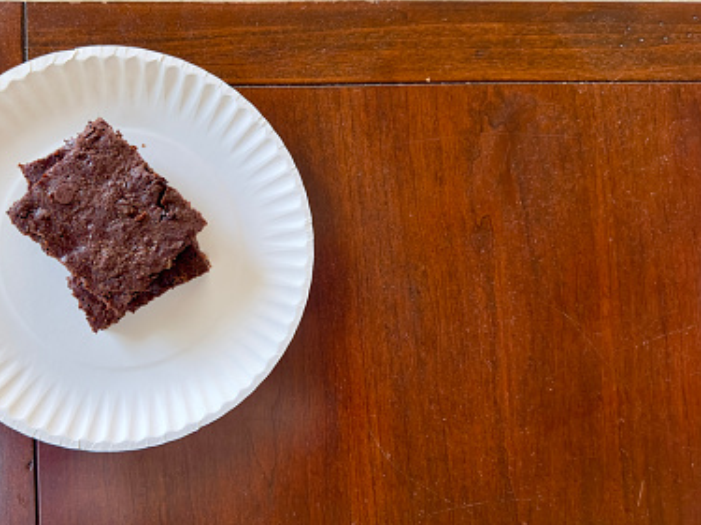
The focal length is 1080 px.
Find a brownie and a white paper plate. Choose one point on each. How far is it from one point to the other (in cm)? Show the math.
Brownie: at (109, 223), depth ≈ 58.8 cm
White paper plate: at (27, 290), depth ≈ 60.9 cm
Offset across the image ≈ 6.2 cm
Depth offset = 60.9 − 58.8 = 2.1 cm
Straight-line distance = √(offset across the image² + depth offset²) = √(6.2² + 2.1²) = 6.5 cm
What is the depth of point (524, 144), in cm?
63.6
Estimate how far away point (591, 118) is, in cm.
63.9
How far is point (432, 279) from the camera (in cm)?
63.0
